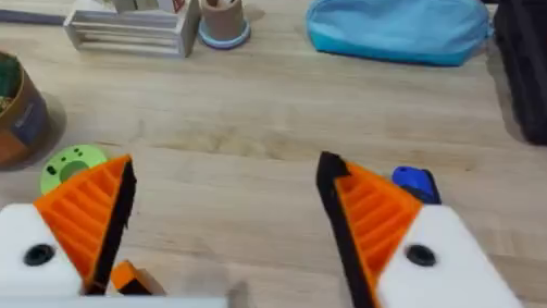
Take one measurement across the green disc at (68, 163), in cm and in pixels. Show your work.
Actual size ≈ 7.8 cm
Edge pixels: (41, 179), (97, 148)
Size in the image = √((97 - 41)² + (179 - 148)²) = 64 px
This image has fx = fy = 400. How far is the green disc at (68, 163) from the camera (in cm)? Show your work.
Depth = focal length · actual size / size in the image = 400 · 7.8 / 64 = 48.8 cm
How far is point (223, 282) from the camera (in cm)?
43.3
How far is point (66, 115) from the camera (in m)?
0.57
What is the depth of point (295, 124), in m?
0.53
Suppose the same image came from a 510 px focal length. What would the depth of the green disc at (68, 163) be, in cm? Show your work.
Depth = focal length · actual size / size in the image = 510 · 7.8 / 64 = 62.2 cm
